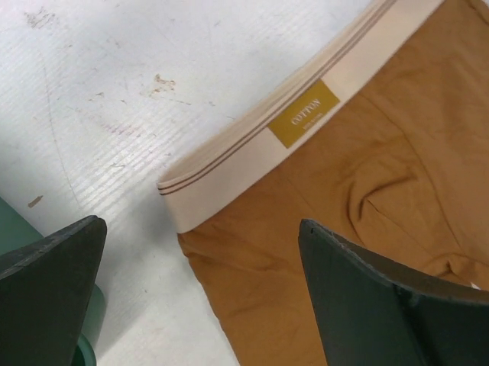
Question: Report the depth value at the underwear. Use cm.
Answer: 26.0 centimeters.

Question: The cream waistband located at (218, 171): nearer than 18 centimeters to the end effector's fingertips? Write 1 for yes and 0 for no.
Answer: 1

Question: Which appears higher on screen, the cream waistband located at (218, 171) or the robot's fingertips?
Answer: The cream waistband located at (218, 171).

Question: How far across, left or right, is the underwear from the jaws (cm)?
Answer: 14.0 centimeters right.

